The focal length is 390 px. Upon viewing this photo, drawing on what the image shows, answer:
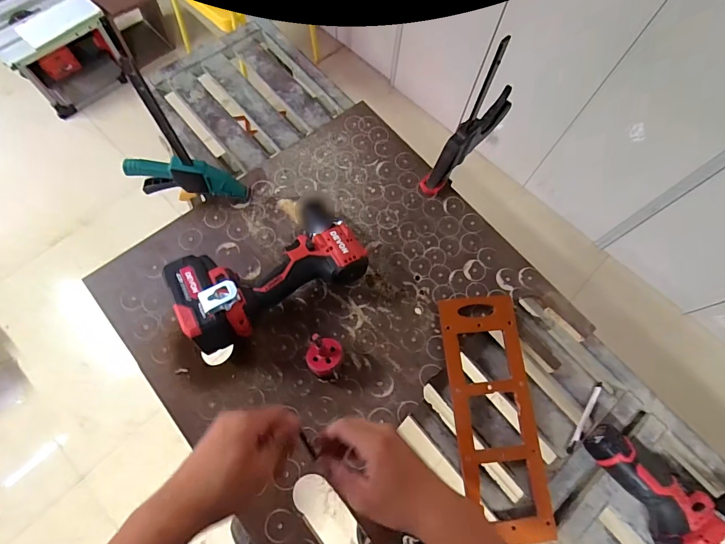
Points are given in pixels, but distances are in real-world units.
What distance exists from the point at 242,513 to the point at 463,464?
11.35 inches

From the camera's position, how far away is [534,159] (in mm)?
1598

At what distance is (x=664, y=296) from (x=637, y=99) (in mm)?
904

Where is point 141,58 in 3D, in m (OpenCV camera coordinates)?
(-1.114, -1.078, 1.990)

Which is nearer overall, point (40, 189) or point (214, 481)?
point (214, 481)

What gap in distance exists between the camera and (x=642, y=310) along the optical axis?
1.793 meters

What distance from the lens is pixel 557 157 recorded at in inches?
59.95

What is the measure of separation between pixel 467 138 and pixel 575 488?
0.516 m

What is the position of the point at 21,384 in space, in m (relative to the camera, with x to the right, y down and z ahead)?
(-1.192, 0.391, 1.376)

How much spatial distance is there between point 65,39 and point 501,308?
1996 mm

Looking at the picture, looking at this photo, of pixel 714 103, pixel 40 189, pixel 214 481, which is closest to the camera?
pixel 214 481

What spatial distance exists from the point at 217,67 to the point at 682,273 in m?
1.748

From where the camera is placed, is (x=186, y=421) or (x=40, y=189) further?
(x=40, y=189)

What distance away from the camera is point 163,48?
206.1 centimetres

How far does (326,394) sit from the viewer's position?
54.0 cm

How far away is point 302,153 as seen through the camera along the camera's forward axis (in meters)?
0.670

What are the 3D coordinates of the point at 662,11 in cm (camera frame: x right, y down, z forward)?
(76.4, -66.2, 100.4)

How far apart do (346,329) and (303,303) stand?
74mm

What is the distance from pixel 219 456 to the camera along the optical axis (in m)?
0.333

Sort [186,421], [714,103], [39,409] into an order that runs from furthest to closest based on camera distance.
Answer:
[39,409] → [714,103] → [186,421]

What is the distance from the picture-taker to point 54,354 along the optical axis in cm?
140.3

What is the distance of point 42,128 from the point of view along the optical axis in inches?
71.28
